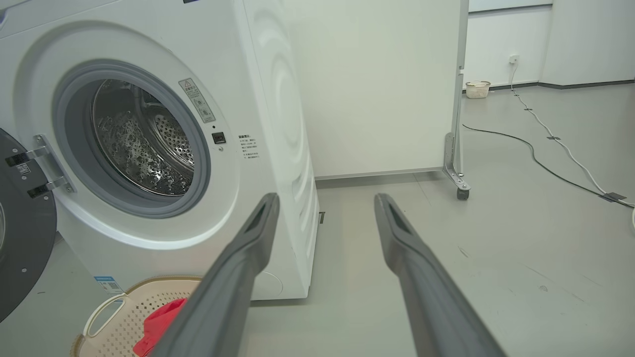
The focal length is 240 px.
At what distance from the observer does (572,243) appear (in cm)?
68.6

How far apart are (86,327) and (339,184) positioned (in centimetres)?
104.3

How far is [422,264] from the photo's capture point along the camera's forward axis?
7.7cm

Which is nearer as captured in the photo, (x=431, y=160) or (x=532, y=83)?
(x=431, y=160)

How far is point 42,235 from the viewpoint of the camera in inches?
19.09

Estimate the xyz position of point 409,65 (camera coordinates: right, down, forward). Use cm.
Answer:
(35.1, -48.4, 90.1)

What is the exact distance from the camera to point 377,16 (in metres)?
0.837

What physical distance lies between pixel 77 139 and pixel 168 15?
1.153 ft

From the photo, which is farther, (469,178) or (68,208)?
(469,178)

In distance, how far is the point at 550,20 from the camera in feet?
7.836

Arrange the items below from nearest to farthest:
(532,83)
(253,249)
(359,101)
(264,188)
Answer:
(253,249) < (264,188) < (359,101) < (532,83)

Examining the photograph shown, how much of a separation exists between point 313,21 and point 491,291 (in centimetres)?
101.1

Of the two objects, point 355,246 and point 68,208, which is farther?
point 355,246

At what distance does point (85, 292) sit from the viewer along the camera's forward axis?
2.702 ft

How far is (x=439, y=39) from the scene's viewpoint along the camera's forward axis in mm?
851

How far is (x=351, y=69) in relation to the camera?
92.8 centimetres

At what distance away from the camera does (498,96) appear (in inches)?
98.50

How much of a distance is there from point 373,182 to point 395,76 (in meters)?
0.492

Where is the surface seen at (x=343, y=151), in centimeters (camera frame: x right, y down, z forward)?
(12.7, -19.7, 109.0)

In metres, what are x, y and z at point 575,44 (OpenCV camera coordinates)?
(2.533, -1.453, 2.188)

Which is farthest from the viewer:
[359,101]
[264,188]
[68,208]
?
[359,101]

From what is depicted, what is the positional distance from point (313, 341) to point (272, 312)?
0.145 meters

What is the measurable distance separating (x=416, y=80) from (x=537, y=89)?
2631 mm
